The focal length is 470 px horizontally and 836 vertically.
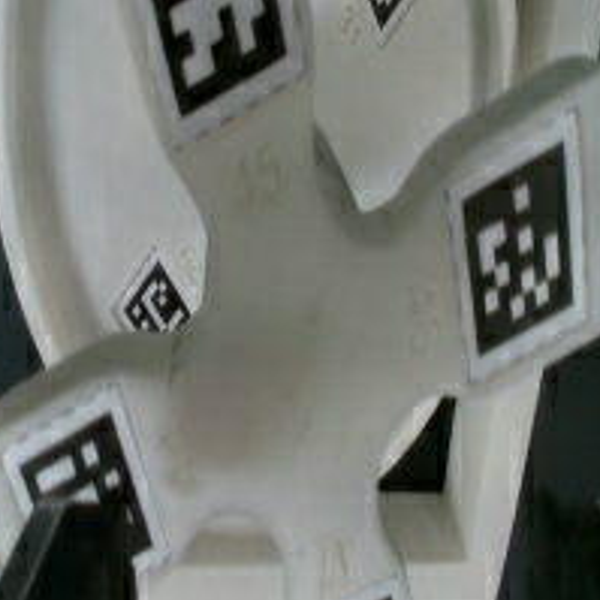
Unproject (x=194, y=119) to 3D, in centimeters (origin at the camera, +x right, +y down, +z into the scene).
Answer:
(-1.8, -1.7, 8.1)

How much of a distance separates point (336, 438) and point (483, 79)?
13.7cm

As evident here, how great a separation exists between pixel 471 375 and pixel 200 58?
0.06 metres

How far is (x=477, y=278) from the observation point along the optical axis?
0.09 m

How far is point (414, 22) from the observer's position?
19.2cm

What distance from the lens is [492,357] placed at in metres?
0.10

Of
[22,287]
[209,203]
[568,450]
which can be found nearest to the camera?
[209,203]

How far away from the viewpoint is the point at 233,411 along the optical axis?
0.10 meters

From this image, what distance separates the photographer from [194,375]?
9.4cm

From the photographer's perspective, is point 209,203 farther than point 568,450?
No

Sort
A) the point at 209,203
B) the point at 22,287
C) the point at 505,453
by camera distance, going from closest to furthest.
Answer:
the point at 209,203, the point at 22,287, the point at 505,453

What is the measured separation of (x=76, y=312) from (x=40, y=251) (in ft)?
0.06

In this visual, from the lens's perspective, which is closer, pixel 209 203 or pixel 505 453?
pixel 209 203

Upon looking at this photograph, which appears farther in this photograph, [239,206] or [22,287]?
[22,287]

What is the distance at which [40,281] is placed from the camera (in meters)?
0.19

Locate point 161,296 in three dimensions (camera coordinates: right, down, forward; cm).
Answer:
(-6.0, -0.1, 20.6)

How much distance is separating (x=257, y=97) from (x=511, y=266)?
0.05 m

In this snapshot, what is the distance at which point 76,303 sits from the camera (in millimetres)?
196

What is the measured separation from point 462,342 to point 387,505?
0.16m

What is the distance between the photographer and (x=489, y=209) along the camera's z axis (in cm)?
8.9

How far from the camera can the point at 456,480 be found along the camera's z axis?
24.5 cm

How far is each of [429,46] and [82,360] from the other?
0.15 meters

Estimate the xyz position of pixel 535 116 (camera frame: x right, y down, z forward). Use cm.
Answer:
(4.3, -1.9, 8.7)
